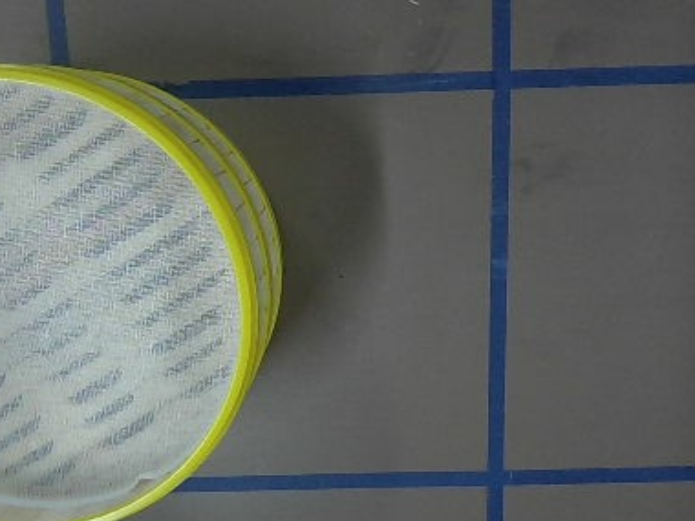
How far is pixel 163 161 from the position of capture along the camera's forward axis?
395mm

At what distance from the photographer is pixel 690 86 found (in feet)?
1.518

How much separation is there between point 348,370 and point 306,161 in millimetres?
126

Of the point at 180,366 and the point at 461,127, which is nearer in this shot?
the point at 180,366

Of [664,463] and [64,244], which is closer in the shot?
[64,244]

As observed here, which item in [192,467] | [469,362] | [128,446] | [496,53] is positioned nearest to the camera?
[192,467]

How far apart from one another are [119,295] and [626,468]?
0.318 meters

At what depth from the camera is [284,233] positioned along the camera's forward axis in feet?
1.605

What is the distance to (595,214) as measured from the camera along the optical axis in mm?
480

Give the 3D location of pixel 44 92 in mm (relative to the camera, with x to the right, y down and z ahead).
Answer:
(-137, -76, 389)

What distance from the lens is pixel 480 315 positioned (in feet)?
1.624

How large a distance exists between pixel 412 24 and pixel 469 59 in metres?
0.036

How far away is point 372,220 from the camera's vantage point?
486 mm

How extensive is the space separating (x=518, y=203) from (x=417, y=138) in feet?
0.225

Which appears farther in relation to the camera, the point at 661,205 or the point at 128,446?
the point at 661,205

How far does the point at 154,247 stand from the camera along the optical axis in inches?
15.92

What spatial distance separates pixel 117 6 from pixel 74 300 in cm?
16.7

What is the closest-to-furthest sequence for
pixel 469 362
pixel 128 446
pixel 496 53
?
pixel 128 446 < pixel 496 53 < pixel 469 362

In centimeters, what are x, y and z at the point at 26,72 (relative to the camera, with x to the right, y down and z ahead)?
(-13.4, -7.9, 35.8)

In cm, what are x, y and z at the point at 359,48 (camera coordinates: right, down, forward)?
(0.7, -11.7, 46.6)

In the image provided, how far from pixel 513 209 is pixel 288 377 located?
0.545 ft

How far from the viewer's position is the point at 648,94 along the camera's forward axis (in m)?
0.465

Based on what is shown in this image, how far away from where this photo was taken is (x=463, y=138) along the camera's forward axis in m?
0.474
